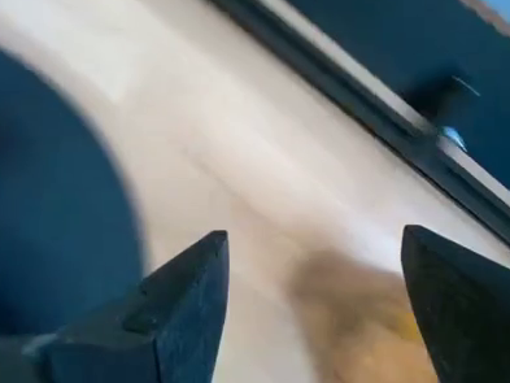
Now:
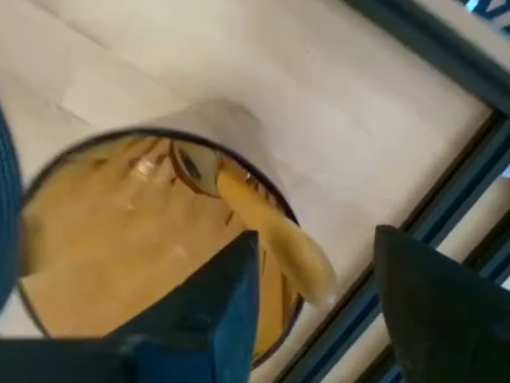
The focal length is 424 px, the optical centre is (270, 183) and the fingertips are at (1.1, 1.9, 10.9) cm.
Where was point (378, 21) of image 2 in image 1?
[460, 202]
